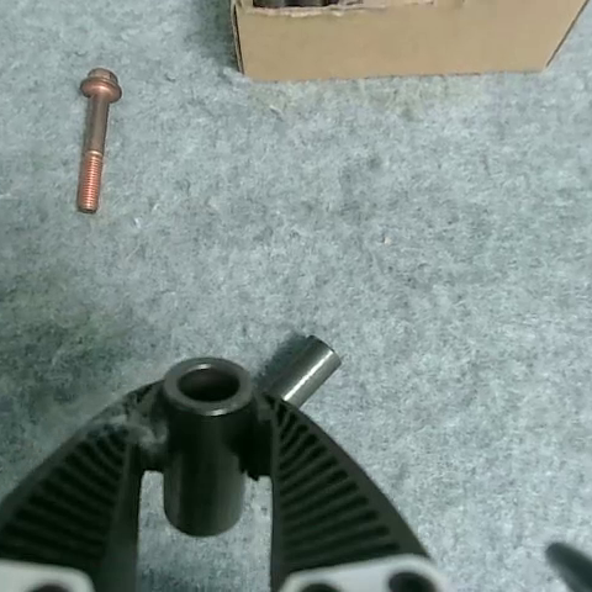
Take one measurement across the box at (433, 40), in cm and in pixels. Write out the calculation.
True size ≈ 15.7 cm
Opposite edges: (234, 40), (564, 40)
Apparent size = 564 - 234 = 330 px
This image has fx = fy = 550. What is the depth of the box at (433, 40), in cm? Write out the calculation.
Distance from the camera = focal length * true size / apparent size = 550 * 15.7 / 330 = 26.2 cm
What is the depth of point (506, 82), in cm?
28.1
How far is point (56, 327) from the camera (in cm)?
25.0
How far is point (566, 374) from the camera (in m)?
0.23
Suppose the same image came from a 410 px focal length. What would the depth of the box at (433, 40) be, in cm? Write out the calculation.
Distance from the camera = focal length * true size / apparent size = 410 * 15.7 / 330 = 19.5 cm
